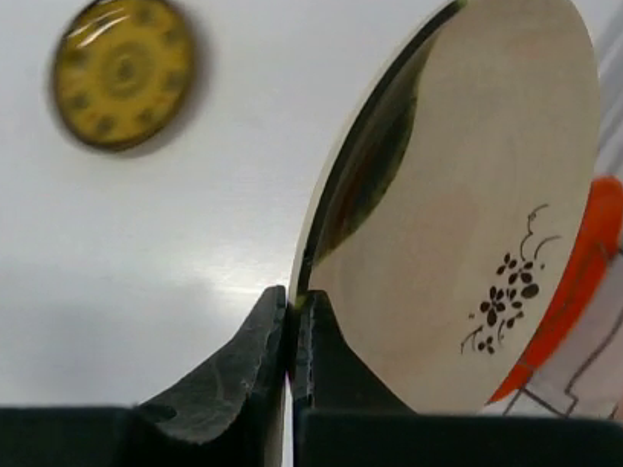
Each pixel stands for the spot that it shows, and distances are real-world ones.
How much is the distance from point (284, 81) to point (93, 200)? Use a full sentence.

Measured in 3D, the distance from point (284, 81) to point (93, 200) is 204 mm.

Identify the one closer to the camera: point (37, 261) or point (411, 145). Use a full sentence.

Of the two, point (37, 261) and point (411, 145), the one nearest the camera is point (411, 145).

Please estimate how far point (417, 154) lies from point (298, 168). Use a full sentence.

distance from point (417, 154) to point (298, 168) is roughly 322 mm

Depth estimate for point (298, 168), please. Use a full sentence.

From where the picture was taken, point (298, 168) is about 484 mm away.

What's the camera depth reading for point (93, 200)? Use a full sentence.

The z-distance from the camera to point (93, 200) is 544 mm.

